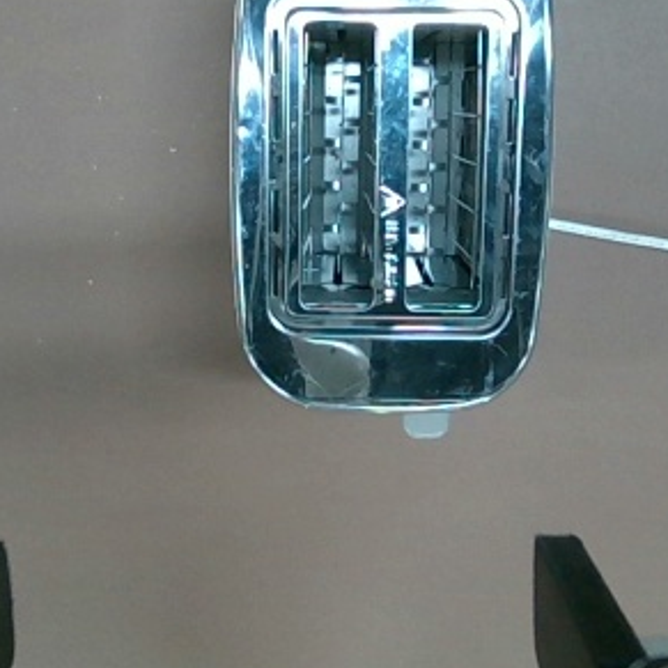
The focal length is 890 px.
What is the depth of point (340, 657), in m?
0.66
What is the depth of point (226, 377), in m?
0.63
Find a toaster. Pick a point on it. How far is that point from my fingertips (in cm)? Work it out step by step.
Where the fingertips would meet: pixel (272, 554), depth ≈ 16.4 cm
Toaster: pixel (391, 159), depth ≈ 42.3 cm
Ahead = object depth - fingertip depth = 42.3 - 16.4 = 25.9 cm
Right of the fingertips ≈ 3.9 cm
Down from the fingertips ≈ -9.4 cm
Straight-line distance = √(ahead² + right² + down²) = √(25.9² + 3.9² + (-9.4)²) = 27.8 cm
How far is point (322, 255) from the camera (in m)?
0.47
